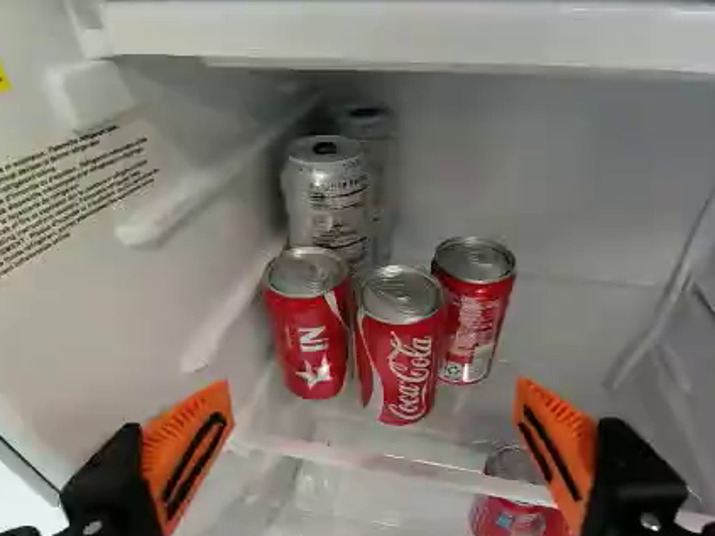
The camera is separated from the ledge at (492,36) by 12 centimetres.
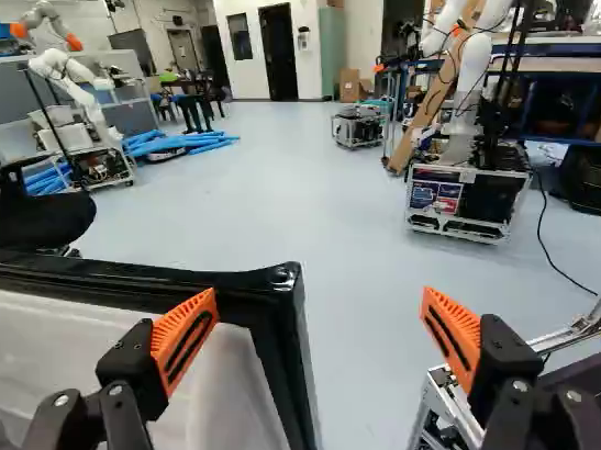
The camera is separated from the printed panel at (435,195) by 142 centimetres.
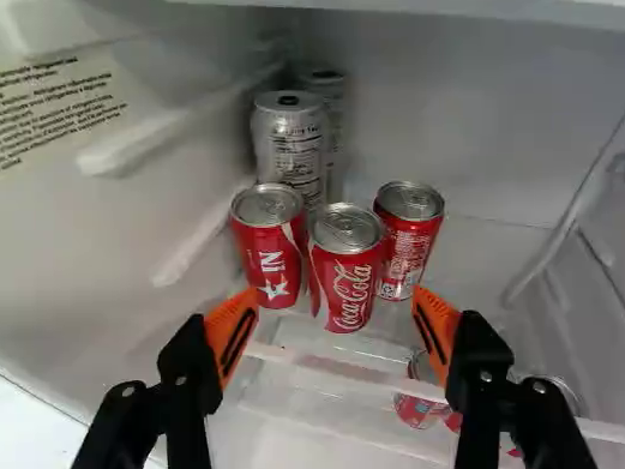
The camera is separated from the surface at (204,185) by 22 centimetres.
